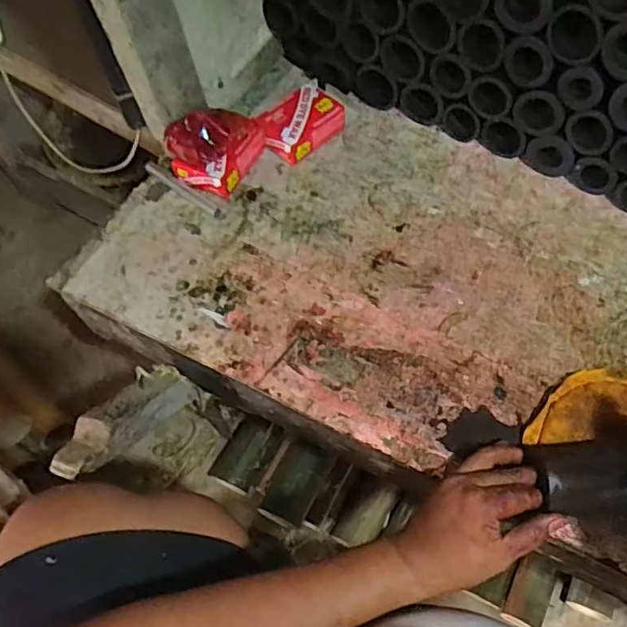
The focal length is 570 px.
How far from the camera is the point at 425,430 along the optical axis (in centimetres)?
50.7

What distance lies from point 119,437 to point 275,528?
50.1 cm

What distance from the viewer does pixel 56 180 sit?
1383 mm

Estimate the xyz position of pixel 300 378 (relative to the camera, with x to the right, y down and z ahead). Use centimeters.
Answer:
(-1.1, 6.4, 54.7)

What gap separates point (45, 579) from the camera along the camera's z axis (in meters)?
0.438

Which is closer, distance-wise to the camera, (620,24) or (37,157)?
(620,24)

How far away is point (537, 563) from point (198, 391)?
23.49 inches

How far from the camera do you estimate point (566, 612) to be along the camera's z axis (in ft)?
2.826

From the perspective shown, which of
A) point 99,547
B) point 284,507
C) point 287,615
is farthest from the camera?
point 284,507

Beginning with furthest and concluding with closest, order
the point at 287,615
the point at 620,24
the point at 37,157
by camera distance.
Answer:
the point at 37,157
the point at 620,24
the point at 287,615

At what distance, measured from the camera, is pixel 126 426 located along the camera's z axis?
581mm

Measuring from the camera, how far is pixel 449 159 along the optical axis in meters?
0.694

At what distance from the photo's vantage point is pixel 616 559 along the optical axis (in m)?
0.430

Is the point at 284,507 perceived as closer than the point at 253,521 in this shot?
Yes

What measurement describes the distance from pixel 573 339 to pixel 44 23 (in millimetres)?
1064

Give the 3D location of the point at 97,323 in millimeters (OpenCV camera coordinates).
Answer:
(-240, 17, 692)

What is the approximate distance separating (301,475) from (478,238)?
1.592 feet

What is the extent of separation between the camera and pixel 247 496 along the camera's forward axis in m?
0.989

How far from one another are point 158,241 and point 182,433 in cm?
54.4

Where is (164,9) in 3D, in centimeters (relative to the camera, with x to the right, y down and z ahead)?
(-13.1, -27.5, 59.2)

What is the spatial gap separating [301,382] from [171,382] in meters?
0.187

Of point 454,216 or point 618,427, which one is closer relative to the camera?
point 618,427

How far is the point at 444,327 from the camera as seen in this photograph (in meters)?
0.565
